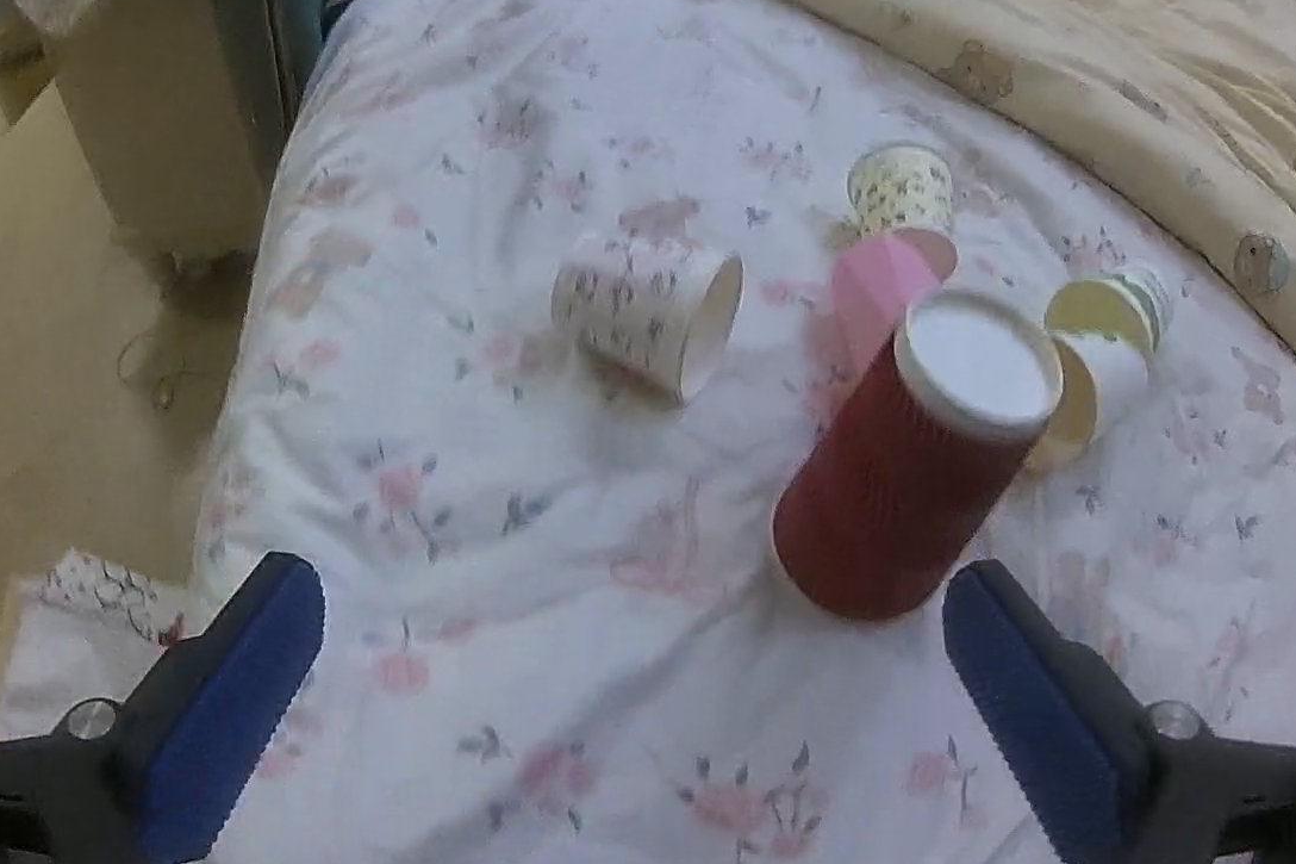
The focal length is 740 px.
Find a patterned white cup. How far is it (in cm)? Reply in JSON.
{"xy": [656, 305], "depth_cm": 31.4}
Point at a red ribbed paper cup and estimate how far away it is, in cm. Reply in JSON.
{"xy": [940, 423], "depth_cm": 20.9}
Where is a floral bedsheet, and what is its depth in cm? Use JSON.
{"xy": [569, 789], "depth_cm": 22.4}
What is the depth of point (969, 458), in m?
0.21
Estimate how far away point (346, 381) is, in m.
0.32
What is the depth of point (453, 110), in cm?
47.7
